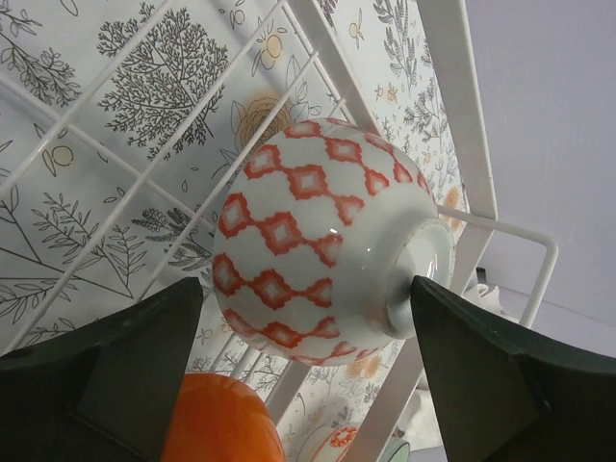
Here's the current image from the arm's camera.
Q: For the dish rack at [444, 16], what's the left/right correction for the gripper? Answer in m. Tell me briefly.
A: From here, 0.041 m right.
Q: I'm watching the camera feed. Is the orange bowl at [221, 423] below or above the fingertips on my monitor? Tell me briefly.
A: In the image, the orange bowl at [221, 423] is below the fingertips.
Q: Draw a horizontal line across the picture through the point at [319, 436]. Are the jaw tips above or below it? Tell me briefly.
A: In the picture, the jaw tips are above the point at [319, 436].
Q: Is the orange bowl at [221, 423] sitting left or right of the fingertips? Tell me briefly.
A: Left, judging by the image.
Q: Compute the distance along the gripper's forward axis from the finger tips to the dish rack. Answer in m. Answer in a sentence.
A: That'd be 0.039 m.
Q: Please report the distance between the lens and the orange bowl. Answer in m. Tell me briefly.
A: Somewhere near 0.143 m.
